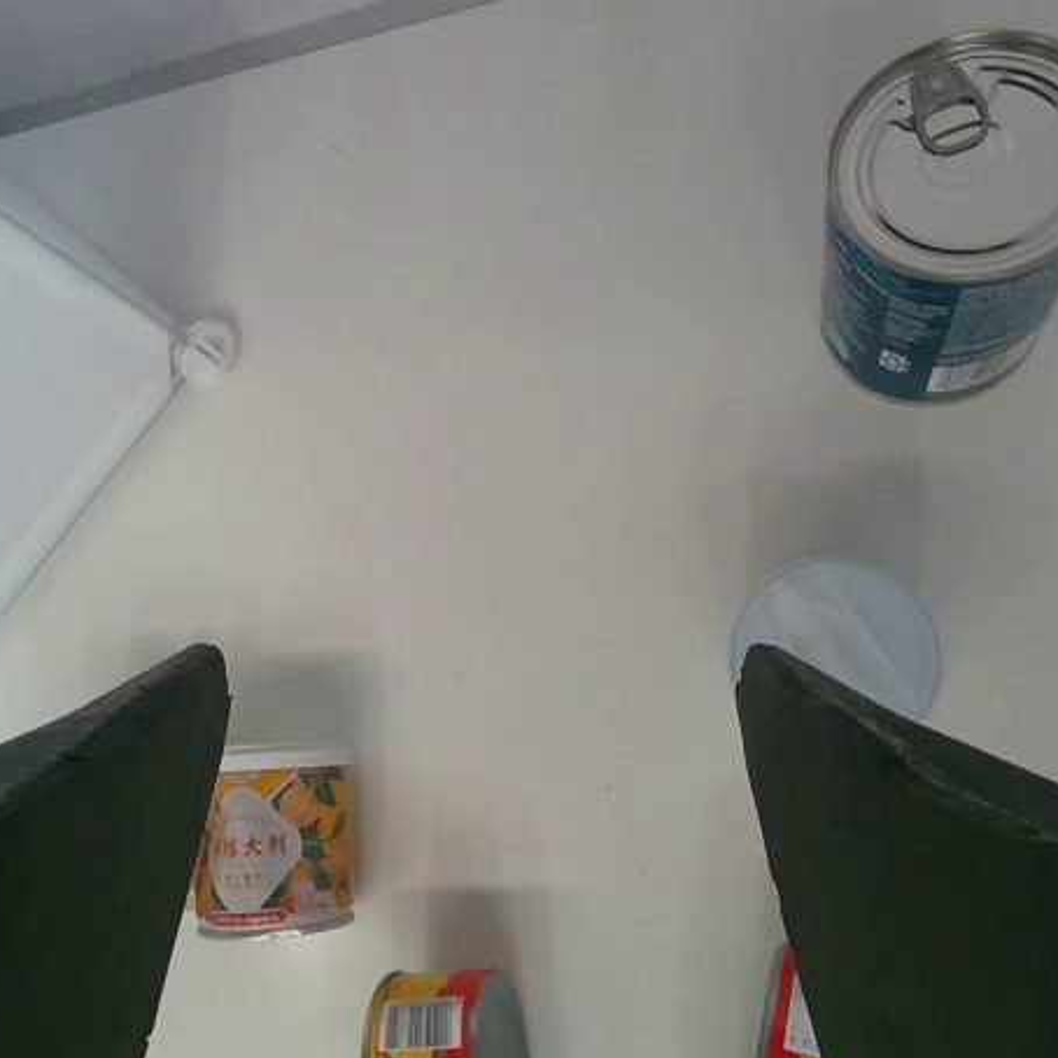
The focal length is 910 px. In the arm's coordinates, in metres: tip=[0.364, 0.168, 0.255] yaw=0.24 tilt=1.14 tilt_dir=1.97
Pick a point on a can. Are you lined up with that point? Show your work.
Can: pixel (979, 164)
Where the gripper would land if lowered straight down: (675, 720)
Error right in the picture ≈ 0.116 m
Error up in the picture ≈ 0.165 m
Picture right, in the arm's axes = (cos(yaw), sin(yaw)) = (cos(0.24), sin(0.24)) = (0.971, 0.238)
Picture up, in the arm's axes = (-sin(yaw), cos(yaw)) = (-0.238, 0.971)
Move = error right × picture right + error up × picture up = 0.116 × (0.971, 0.238) + 0.165 × (-0.238, 0.971) = (0.073, 0.188) m
Target = tip + move = (0.364, 0.168) + (0.073, 0.188) = (0.437, 0.356) m
Distance to move = √(0.073² + 0.188²) = 0.202 m
Lined up (within 0.02 m)? 0.202 ≥ 0.02, so no
